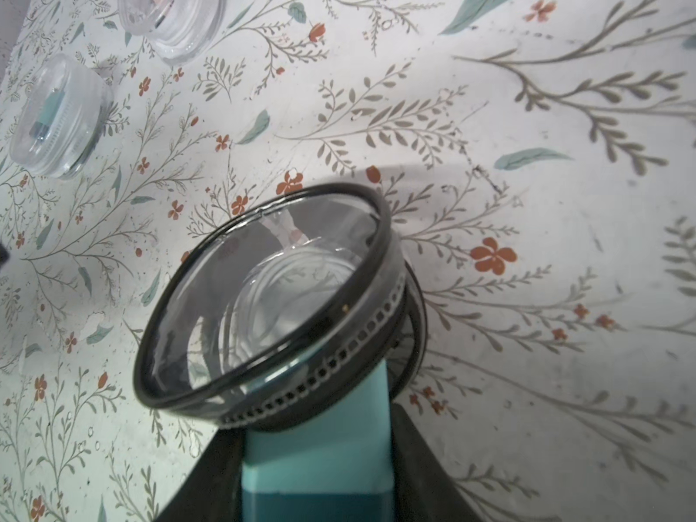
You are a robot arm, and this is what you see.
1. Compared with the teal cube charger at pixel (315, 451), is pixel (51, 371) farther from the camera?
yep
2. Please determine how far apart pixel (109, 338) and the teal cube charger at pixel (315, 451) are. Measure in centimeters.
20.1 cm
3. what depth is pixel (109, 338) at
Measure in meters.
0.191 m
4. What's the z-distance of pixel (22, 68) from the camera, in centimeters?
37.4 cm
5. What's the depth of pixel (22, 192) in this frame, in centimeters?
29.2 cm
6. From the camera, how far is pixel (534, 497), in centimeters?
10.3 cm
